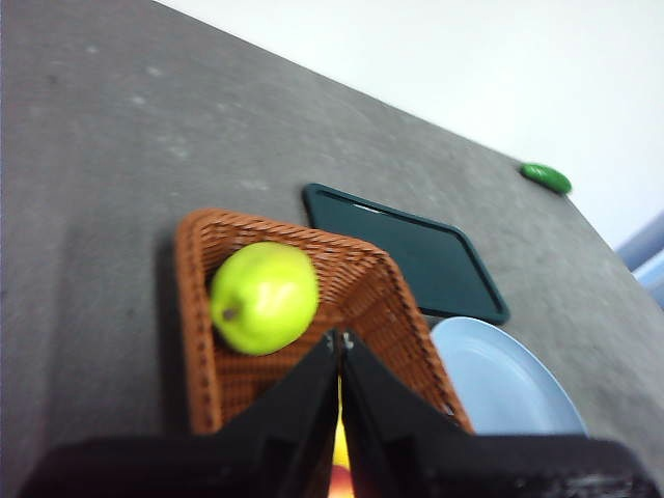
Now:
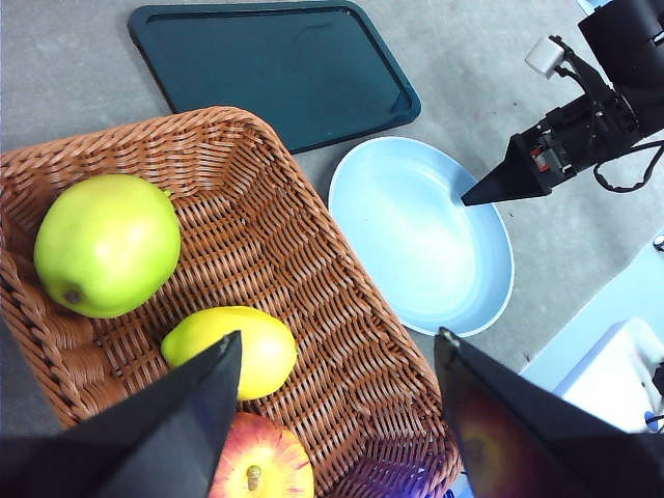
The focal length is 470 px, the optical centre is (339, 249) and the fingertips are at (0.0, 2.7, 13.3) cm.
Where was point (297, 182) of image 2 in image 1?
[412, 309]
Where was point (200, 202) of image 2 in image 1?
[320, 311]
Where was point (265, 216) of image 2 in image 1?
[373, 336]
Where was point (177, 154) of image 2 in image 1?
[322, 262]
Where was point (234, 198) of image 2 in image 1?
[349, 317]
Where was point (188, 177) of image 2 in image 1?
[321, 286]
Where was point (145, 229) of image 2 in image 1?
[299, 285]
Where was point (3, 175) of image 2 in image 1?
[213, 222]
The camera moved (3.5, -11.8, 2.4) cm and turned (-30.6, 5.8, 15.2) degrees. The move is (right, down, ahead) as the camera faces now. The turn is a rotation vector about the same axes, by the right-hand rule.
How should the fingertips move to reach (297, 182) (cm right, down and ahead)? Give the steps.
Same point in image 1: (412, 309)
Lens distortion: small
With the camera's turn undone = (412, 309) rotated by (30.6, -5.8, -15.2) degrees = (346, 33)
Parallax in y = 33 - 182 = -149 px
Pixels from centre = 33 - 249 = -216 px
Depth = (focal length * move down - pixels from centre * move ahead) / parallax = (470 * (-11.8) - (-216) * 2.4) / (-149) = (-5546 - (-518.4)) / (-149) = -5027.6 / (-149) = 33.7 cm
Right of the camera = (x - centre x) * depth / focal length = (297 - 339) * 33.7 / 470 = -3.0 cm
Down from the camera = (y - centre y) * depth / focal length = (182 - 249) * 33.7 / 470 = -4.8 cm
From the fingertips = (right, down, depth) - fingertips = (-3.0, -4.8, 33.7) - (0.0, 2.7, 13.3) = (-3.0, -7.5, 20.4) cm
Between the fingers? no
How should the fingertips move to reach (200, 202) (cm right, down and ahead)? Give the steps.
Same point in image 1: (320, 311)
Lens distortion: small
With the camera's turn undone = (320, 311) rotated by (30.6, -5.8, -15.2) degrees = (251, 61)
Parallax in y = 61 - 202 = -141 px
Pixels from centre = 61 - 249 = -188 px
Depth = (focal length * move down - pixels from centre * move ahead) / parallax = (470 * (-11.8) - (-188) * 2.4) / (-141) = (-5546 - (-451.2)) / (-141) = -5094.8 / (-141) = 36.1 cm
Right of the camera = (x - centre x) * depth / focal length = (200 - 339) * 36.1 / 470 = -10.7 cm
Down from the camera = (y - centre y) * depth / focal length = (202 - 249) * 36.1 / 470 = -3.6 cm
From the fingertips = (right, down, depth) - fingertips = (-10.7, -3.6, 36.1) - (0.0, 2.7, 13.3) = (-10.7, -6.3, 22.8) cm
Between the fingers? no
